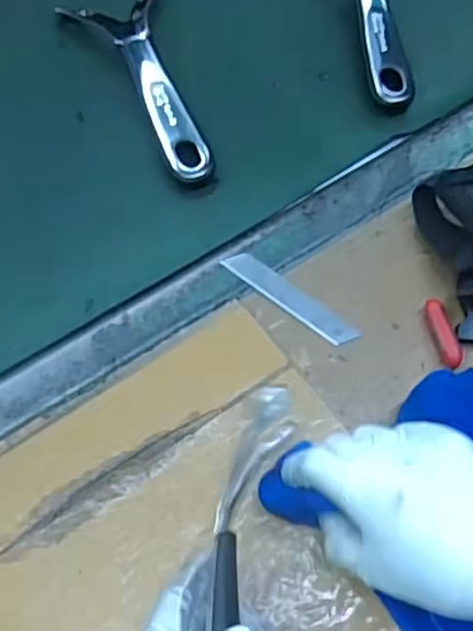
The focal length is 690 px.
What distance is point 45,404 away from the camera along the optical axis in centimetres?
43.8

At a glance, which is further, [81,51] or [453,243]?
[81,51]

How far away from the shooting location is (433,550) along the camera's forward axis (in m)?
0.33

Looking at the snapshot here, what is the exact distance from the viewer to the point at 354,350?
0.46 metres

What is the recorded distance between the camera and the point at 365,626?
373mm

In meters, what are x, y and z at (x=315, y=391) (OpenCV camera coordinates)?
(0.051, 0.050, 0.445)

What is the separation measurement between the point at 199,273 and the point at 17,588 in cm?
22.9

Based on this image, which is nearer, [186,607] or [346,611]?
[186,607]

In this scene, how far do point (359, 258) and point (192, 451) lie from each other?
0.596 feet

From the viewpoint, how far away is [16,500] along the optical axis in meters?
0.41

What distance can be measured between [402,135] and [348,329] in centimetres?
17.6

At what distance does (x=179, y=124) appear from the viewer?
0.52 meters

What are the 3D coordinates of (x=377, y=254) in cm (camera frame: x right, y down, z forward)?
(10.0, -4.3, 49.1)

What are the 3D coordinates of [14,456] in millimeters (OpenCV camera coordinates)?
(-136, 87, 423)

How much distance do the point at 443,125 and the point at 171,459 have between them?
333 mm

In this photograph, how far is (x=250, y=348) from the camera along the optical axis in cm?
45.3

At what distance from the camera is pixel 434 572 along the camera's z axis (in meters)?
0.33

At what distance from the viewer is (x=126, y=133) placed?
0.53 meters

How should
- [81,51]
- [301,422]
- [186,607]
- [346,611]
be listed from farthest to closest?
[81,51] > [301,422] > [346,611] > [186,607]

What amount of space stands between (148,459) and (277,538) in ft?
0.30

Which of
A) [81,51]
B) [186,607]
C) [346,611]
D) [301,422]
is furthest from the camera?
[81,51]

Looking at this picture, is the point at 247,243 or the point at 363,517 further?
the point at 247,243

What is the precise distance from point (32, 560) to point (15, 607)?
27 millimetres
